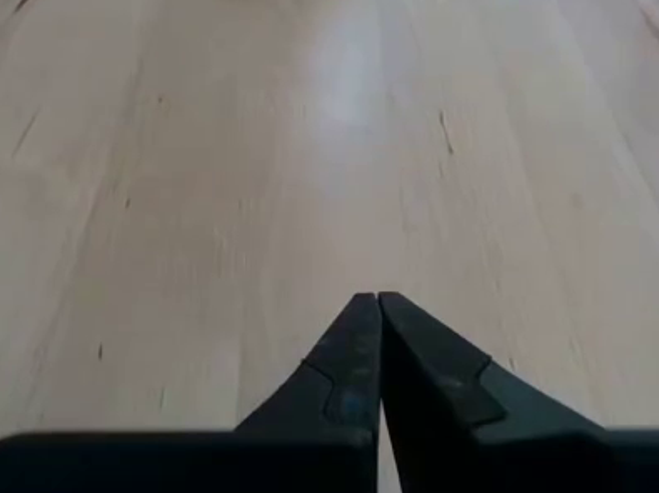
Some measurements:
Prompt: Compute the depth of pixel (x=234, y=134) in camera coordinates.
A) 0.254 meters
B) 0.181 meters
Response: B)

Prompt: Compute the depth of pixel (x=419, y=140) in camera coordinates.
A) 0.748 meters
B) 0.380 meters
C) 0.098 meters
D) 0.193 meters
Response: D)

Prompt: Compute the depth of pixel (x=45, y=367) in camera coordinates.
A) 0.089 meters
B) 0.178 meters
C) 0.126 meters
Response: C)

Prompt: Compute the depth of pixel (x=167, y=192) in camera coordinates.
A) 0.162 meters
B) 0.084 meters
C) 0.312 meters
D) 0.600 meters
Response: A)

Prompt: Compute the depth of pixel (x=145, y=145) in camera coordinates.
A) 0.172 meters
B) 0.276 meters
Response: A)

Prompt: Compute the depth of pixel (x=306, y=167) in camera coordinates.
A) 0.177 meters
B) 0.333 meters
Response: A)

